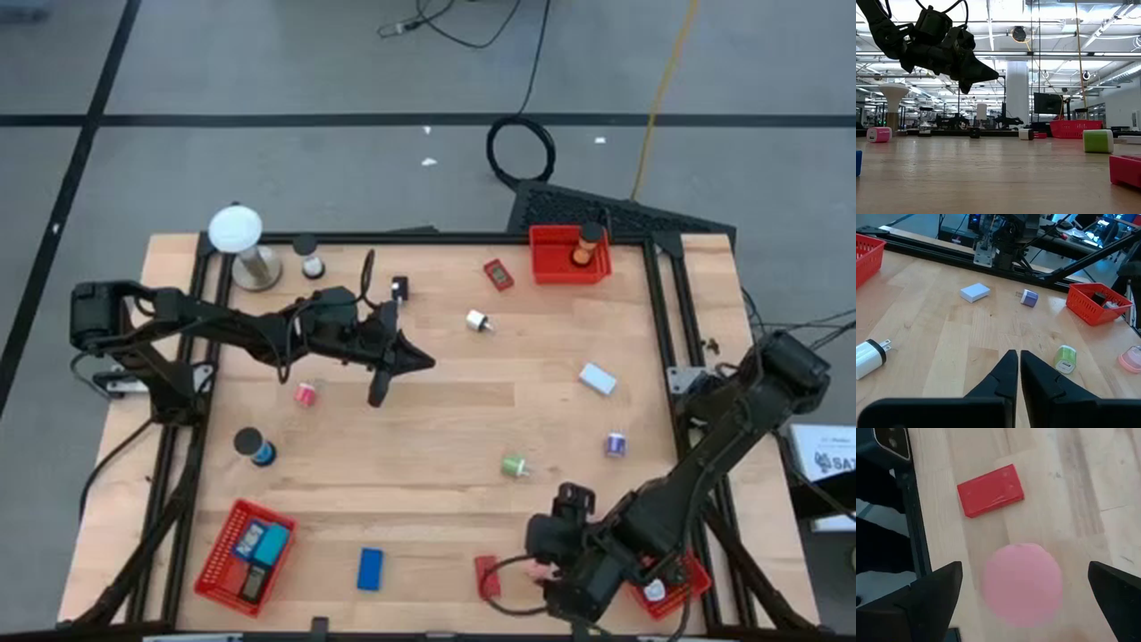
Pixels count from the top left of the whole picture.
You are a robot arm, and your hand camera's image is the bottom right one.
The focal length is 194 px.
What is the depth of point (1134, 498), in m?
0.184
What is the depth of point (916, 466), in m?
0.220
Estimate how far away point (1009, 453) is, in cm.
20.4
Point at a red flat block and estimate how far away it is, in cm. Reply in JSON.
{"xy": [990, 490], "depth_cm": 18.9}
